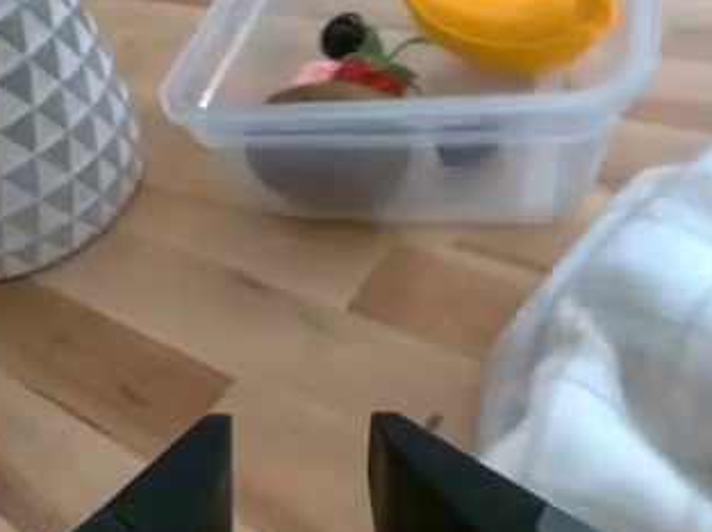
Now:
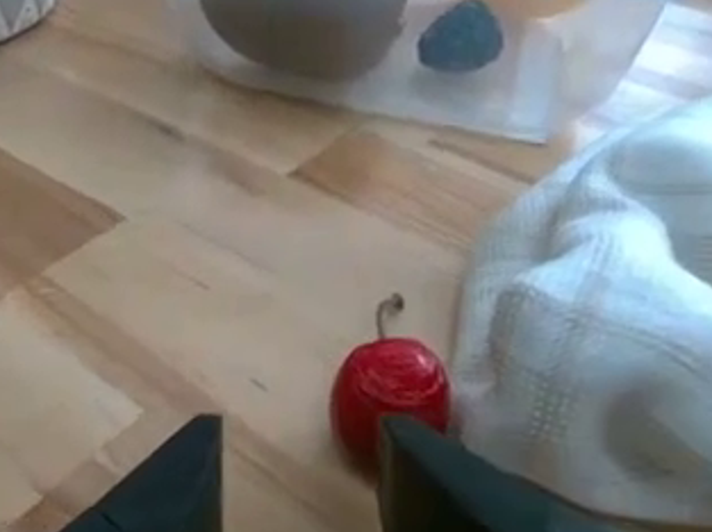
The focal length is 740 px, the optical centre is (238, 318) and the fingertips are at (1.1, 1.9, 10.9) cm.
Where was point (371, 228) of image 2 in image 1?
[415, 350]
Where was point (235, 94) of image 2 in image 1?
[296, 227]
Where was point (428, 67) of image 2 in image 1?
[448, 168]
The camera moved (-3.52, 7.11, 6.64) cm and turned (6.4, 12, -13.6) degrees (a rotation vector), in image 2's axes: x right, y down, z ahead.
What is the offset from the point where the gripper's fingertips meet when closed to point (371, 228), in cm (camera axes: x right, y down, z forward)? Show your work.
Match in image 1: (415, 350)
Lens distortion: small
With the camera's turn undone = (415, 350) rotated by (-6.4, -12, 13.6) degrees = (237, 453)
Shift in y = 453 - 228 = 225 px
Pixels from centre = 453 - 318 = 135 px
Depth = (focal length × move down - pixels from centre × move ahead) / shift = (740 × 7.11 - 135 × 6.64) / 225 = (5261.4 - 896.4) / 225 = 4365 / 225 = 19.4 cm
Right of the camera = (x - centre x) × depth / focal length = (371 - 238) × 19.4 / 740 = 3.5 cm
Down from the camera = (y - centre y) × depth / focal length = (228 - 318) × 19.4 / 740 = -2.4 cm
From the fingertips = (right, down, depth) - fingertips = (3.5, -2.4, 19.4) - (1.1, 1.9, 10.9) = (2.4, -4.3, 8.5) cm
Between the fingers? no
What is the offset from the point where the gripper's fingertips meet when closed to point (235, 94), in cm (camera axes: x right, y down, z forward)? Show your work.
Match in image 1: (296, 227)
Lens distortion: small
With the camera's turn undone = (296, 227) rotated by (-6.4, -12, 13.6) degrees = (152, 307)
Shift in y = 307 - 94 = 213 px
Pixels from centre = 307 - 318 = -11 px
Depth = (focal length × move down - pixels from centre × move ahead) / shift = (740 × 7.11 - (-11) × 6.64) / 213 = (5261.4 - (-73.04)) / 213 = 5334.44 / 213 = 25.0 cm
Right of the camera = (x - centre x) × depth / focal length = (235 - 238) × 25.0 / 740 = -0.1 cm
Down from the camera = (y - centre y) × depth / focal length = (94 - 318) × 25.0 / 740 = -7.6 cm
From the fingertips = (right, down, depth) - fingertips = (-0.1, -7.6, 25.0) - (1.1, 1.9, 10.9) = (-1.2, -9.5, 14.1) cm
Between the fingers? no
